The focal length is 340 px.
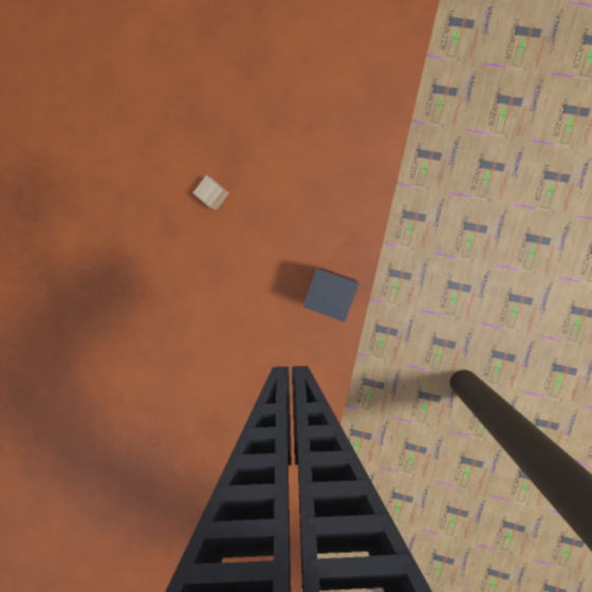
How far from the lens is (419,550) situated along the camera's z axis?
4.024 feet

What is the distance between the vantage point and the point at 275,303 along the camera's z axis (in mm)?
424

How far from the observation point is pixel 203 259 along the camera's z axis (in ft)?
1.41

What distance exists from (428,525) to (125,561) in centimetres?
110.0

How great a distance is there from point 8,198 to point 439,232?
1.05 metres

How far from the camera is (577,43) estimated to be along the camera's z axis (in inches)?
38.94

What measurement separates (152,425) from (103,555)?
222 millimetres

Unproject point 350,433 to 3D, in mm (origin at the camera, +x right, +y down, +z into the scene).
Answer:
(191, 485, 1206)

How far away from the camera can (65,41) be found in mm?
417

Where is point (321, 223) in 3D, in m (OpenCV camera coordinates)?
(0.031, -0.086, 0.406)

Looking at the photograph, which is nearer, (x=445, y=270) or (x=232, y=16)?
(x=232, y=16)

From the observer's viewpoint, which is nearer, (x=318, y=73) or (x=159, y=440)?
(x=318, y=73)

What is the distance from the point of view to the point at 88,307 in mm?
454

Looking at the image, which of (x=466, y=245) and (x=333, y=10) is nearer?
(x=333, y=10)

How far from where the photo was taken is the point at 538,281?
107.6 centimetres

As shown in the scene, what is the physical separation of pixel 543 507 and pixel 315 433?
1.50 metres

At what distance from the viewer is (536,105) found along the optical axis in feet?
3.35

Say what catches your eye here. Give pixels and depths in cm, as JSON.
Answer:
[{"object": "block", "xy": [331, 294], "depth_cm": 35.0}, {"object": "cube", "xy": [210, 192], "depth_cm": 39.1}]
